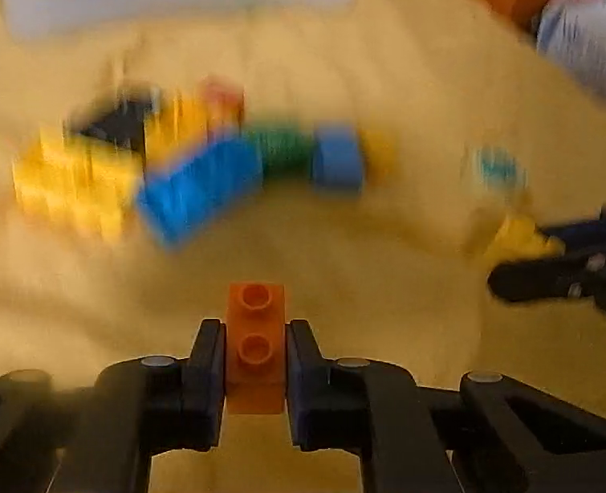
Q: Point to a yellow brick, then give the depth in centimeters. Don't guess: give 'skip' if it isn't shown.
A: x=516, y=240, 25.2 cm
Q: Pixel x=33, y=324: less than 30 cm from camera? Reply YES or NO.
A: YES
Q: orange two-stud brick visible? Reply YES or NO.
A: YES
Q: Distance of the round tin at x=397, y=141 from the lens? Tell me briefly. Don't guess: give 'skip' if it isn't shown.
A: skip
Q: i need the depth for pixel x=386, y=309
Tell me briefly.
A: Pixel x=386, y=309 lies at roughly 23.0 cm from the camera.
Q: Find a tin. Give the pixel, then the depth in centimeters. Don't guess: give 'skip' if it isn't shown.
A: skip
